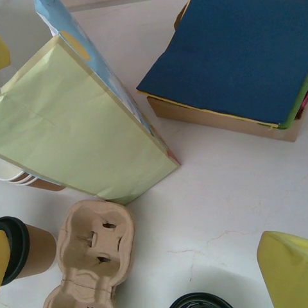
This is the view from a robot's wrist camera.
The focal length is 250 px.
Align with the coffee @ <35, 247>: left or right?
left
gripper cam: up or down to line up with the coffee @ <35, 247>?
down
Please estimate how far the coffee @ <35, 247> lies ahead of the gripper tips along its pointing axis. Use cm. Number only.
18.1
